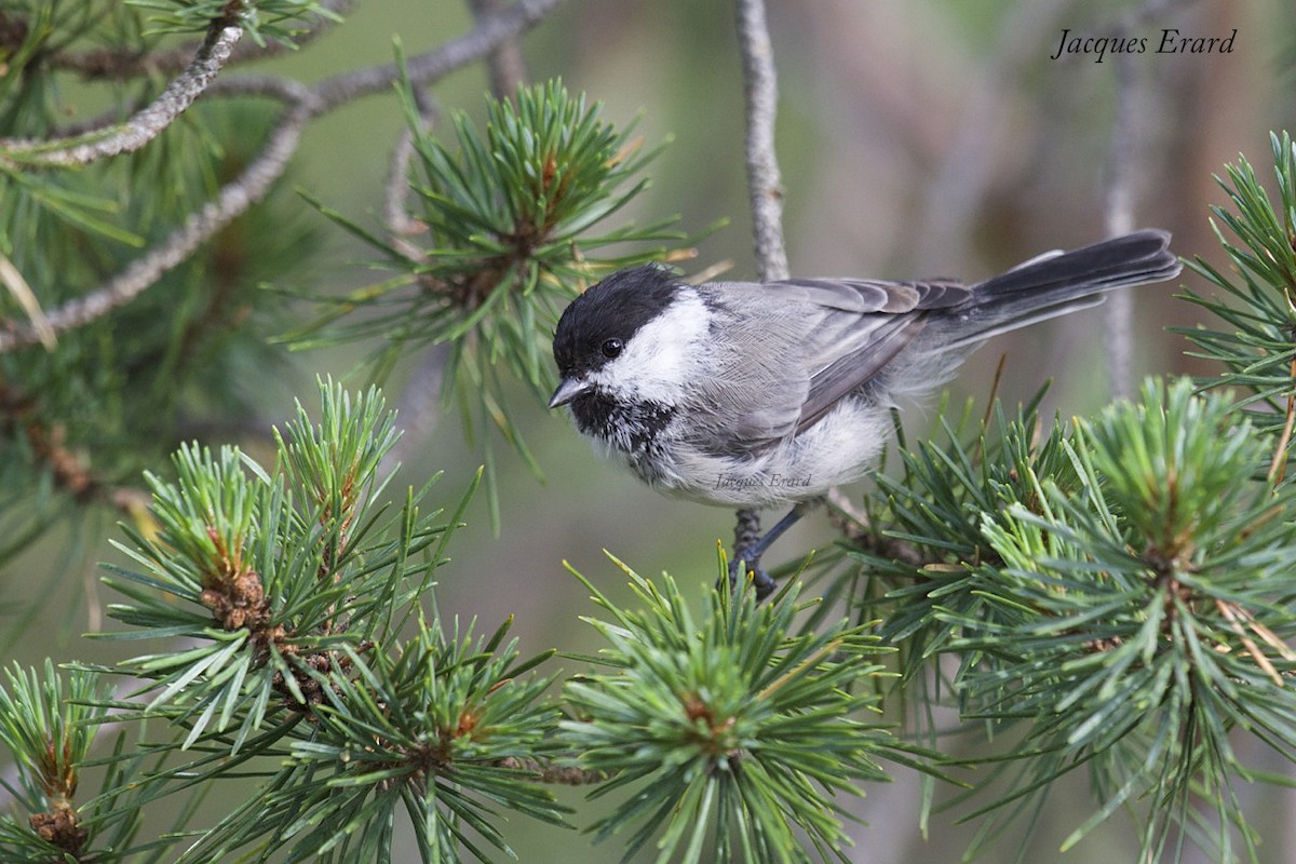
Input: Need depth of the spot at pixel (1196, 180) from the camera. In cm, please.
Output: 35.0
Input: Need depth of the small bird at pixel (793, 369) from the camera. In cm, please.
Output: 29.2
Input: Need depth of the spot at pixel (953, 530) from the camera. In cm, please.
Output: 21.3
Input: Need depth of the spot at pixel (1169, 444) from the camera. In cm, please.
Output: 17.4
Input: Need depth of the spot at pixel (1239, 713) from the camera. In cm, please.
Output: 18.0
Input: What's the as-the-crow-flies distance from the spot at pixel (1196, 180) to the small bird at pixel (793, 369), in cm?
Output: 12.3
